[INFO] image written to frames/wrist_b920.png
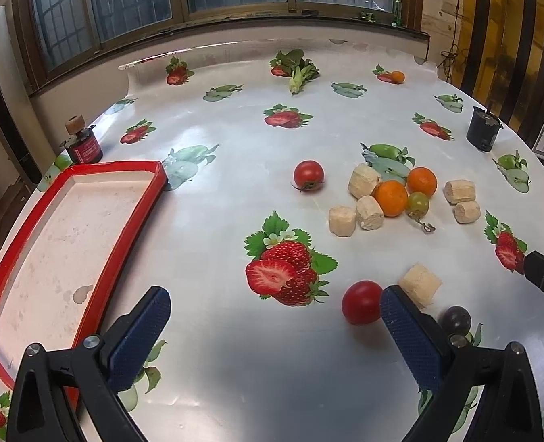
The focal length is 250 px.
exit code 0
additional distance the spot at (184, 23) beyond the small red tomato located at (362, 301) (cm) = 85.8
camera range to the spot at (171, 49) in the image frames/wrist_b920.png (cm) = 107.2
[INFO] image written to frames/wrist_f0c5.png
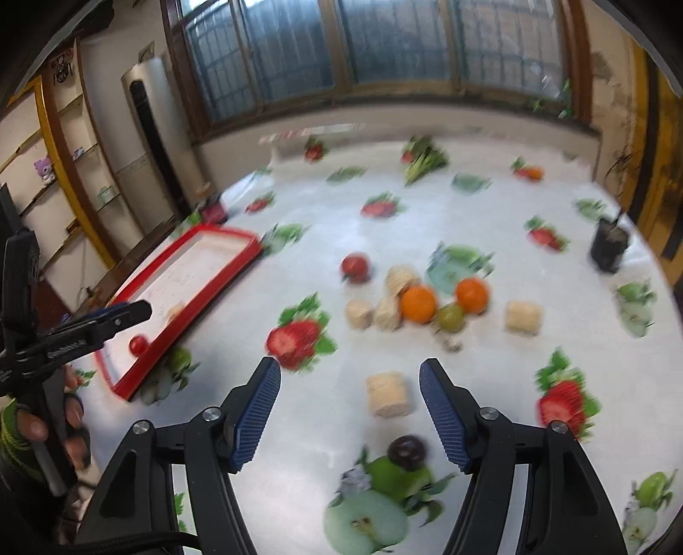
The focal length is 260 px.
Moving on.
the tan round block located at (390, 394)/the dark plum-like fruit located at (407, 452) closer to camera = dark plum-like fruit
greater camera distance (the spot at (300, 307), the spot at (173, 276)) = spot at (173, 276)
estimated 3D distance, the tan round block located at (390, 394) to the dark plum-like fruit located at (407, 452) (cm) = 4.4
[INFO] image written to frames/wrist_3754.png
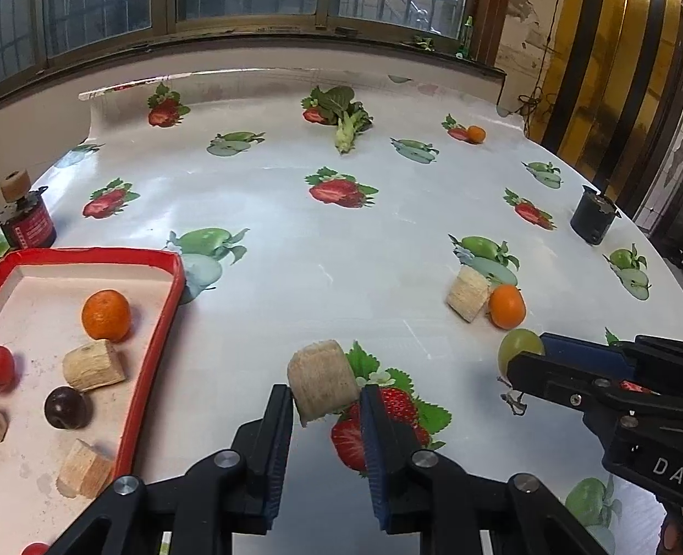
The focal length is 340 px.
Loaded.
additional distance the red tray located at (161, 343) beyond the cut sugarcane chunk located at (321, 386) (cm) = 7.1
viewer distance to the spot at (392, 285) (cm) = 26.6
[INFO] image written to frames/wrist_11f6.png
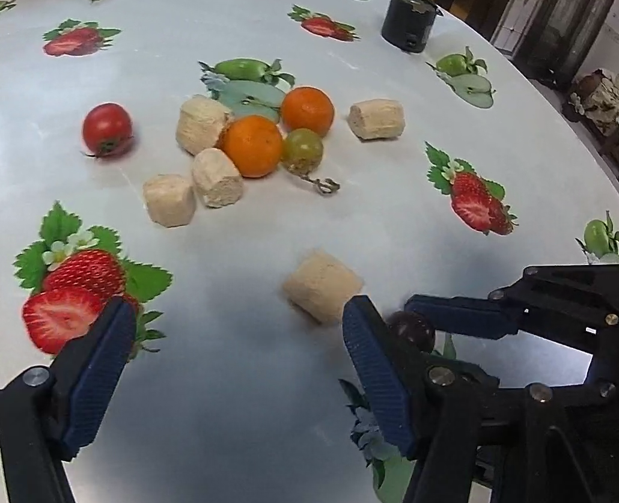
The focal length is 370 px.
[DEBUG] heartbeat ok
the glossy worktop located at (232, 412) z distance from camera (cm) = 14.4
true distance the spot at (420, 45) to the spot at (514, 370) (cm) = 35.8
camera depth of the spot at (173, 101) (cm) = 23.0
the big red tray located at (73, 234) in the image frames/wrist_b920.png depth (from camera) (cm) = 23.2
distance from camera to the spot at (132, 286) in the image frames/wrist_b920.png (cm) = 19.4
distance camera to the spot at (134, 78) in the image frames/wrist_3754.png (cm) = 99.6
